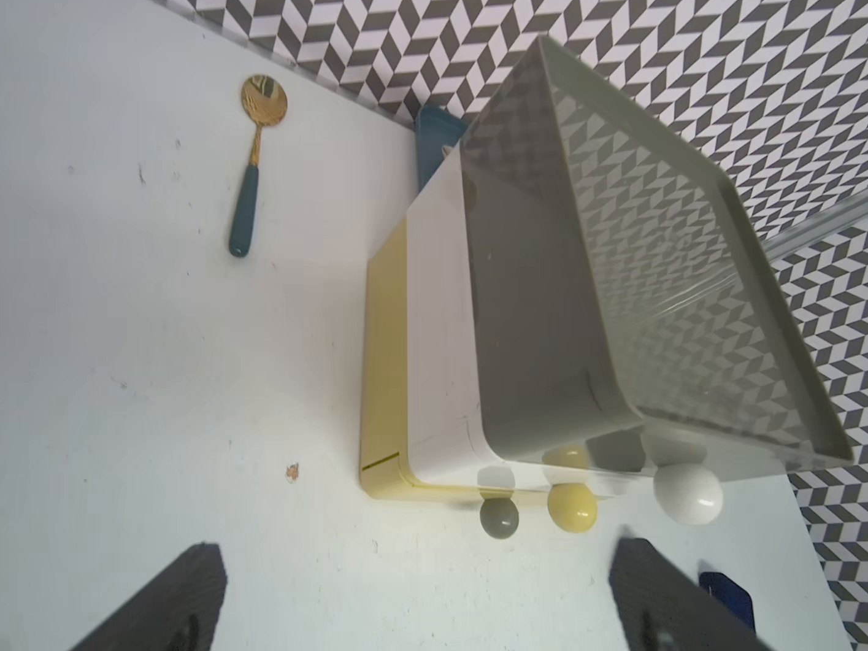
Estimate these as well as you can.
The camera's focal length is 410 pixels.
Would the horizontal pixel coordinate of the centre be smaller than that of the white knob?
1: yes
2: no
Answer: 1: yes
Which edge of the image, right or left, is the white knob closer to than the gripper is?
1: right
2: left
Answer: 1: right
